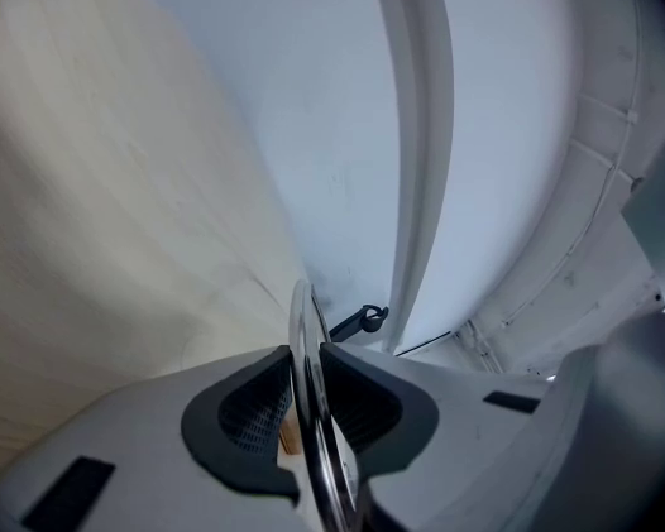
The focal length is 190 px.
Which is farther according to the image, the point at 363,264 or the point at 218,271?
the point at 363,264

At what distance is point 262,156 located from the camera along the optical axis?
0.628m

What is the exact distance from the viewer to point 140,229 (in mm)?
80

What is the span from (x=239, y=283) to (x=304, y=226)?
0.774 meters

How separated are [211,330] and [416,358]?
15.284 feet

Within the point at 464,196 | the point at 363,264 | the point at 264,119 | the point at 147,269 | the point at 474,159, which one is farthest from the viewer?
the point at 363,264

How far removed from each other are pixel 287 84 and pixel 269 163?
1.001 ft

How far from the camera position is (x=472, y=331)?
128.52 inches

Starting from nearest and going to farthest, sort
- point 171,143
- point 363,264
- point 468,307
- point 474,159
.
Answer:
point 171,143, point 474,159, point 363,264, point 468,307

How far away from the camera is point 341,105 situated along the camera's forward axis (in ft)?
1.889

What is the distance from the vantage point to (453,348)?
376.1 cm

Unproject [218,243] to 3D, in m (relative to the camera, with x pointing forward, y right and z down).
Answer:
(0.173, -0.117, -0.022)

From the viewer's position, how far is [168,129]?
0.376 ft

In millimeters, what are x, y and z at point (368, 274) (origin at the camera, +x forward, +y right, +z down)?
(1413, 268, 67)

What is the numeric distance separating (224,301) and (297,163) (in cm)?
70.8

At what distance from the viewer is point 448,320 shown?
8.376ft

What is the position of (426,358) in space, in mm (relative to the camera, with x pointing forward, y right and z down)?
(3807, 2058, 2013)

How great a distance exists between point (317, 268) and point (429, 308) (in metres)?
1.358

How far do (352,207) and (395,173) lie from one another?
275mm

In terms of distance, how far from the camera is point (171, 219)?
111mm

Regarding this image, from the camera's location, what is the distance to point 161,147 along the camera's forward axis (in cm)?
10.4

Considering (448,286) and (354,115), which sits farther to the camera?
(448,286)

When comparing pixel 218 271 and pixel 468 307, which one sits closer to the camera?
pixel 218 271
